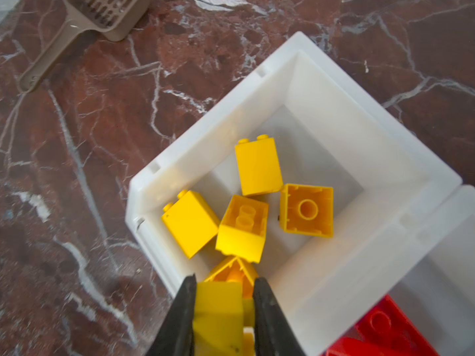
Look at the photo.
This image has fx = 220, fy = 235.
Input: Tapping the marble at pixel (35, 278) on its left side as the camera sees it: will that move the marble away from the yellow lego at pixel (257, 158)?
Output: No.
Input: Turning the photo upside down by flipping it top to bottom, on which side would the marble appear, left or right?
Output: Left.
